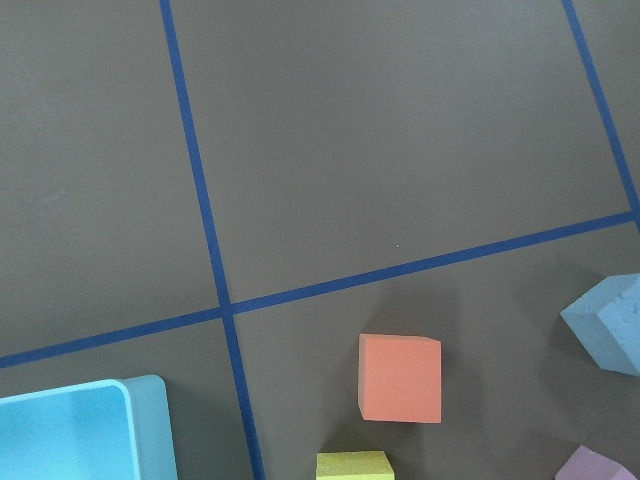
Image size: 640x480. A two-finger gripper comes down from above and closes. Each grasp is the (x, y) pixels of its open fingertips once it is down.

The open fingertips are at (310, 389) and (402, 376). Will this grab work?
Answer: No

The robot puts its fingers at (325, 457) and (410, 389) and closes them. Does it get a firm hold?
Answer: No

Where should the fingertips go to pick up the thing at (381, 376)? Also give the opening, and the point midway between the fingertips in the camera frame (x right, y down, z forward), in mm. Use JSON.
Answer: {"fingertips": [[348, 372], [444, 376]], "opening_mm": 80, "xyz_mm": [64, 111, 390]}

